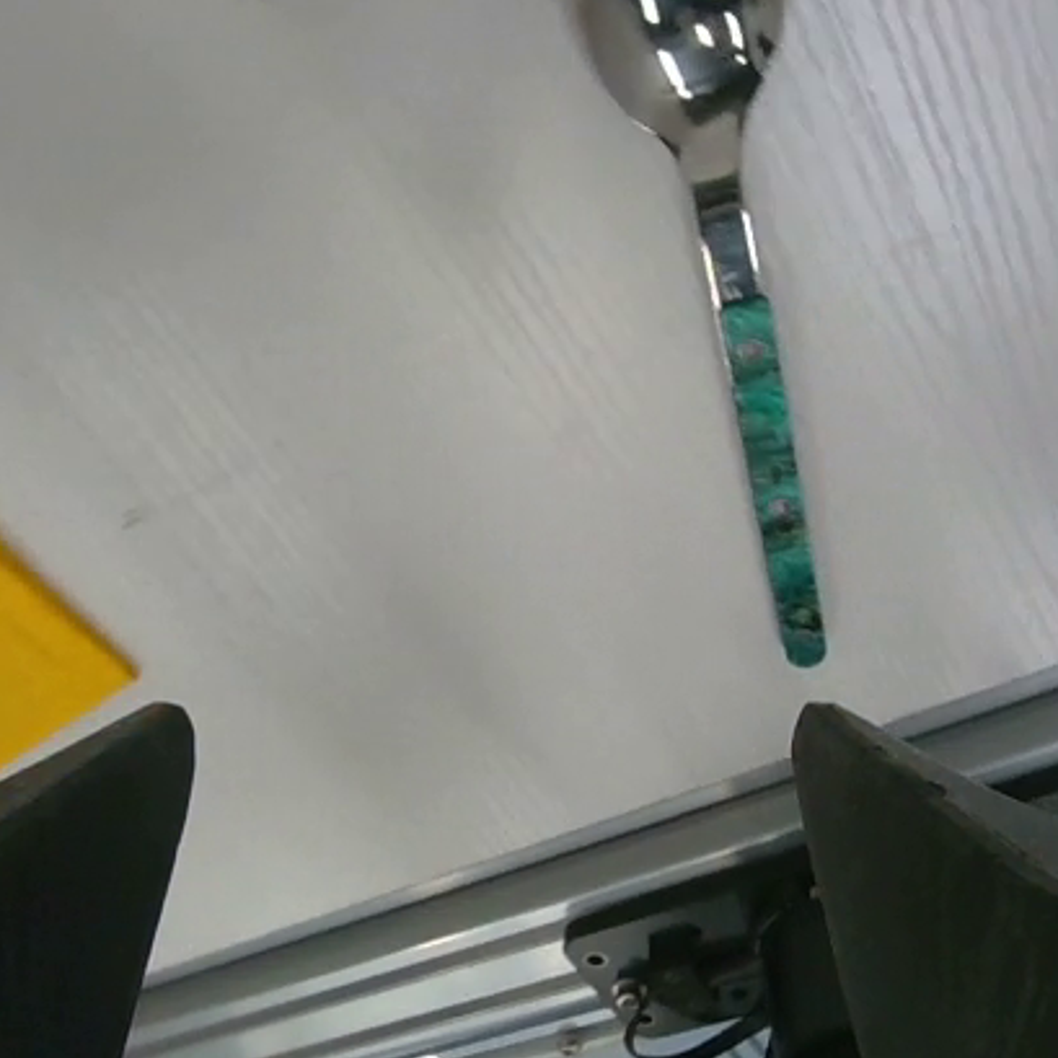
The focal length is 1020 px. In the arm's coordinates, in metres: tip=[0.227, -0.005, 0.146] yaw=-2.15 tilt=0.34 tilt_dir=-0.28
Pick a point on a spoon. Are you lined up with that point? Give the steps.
Spoon: at (679, 21)
Going straight down, the gripper lands at: (548, 389)
Gap right in the picture ≈ 0.024 m
Gap up in the picture ≈ 0.085 m
Picture right, in the arm's axes = (cos(yaw), sin(yaw)) = (cos(-2.15), sin(-2.15)) = (-0.547, -0.837)
Picture up, in the arm's axes = (-sin(yaw), cos(yaw)) = (0.837, -0.547)
Move = gap right * picture right + gap up * picture up = 0.024 * (-0.547, -0.837) + 0.085 * (0.837, -0.547) = (0.058, -0.067) m
New position = tip + move = (0.227, -0.005) + (0.058, -0.067) = (0.285, -0.072) m
Length of the move = sqrt(0.058^2 + (-0.067)^2) = 0.089 m
Lined up (within 0.02 m)? 0.089 >= 0.02, so no
